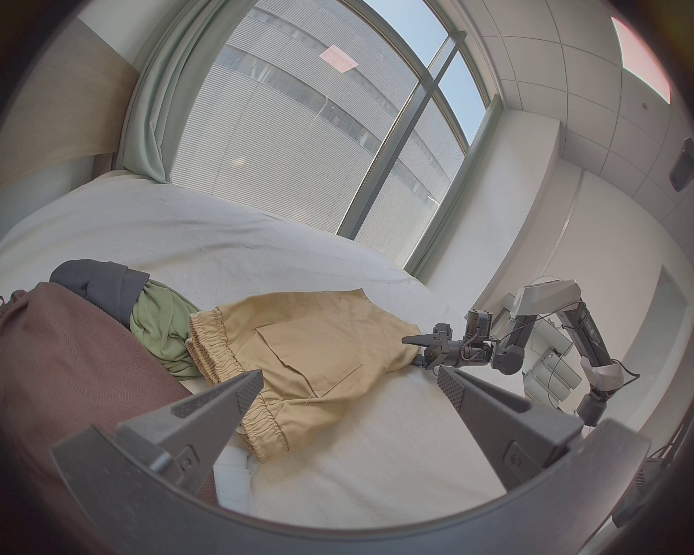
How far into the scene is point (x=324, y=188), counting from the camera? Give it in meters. 1.309 meters
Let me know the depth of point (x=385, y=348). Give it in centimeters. 34.8 centimeters
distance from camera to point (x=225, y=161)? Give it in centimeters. 85.8 centimeters
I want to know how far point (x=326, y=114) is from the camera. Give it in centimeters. 100.1 centimeters
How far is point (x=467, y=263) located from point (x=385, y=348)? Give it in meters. 1.963 meters
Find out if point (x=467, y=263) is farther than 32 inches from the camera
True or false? true
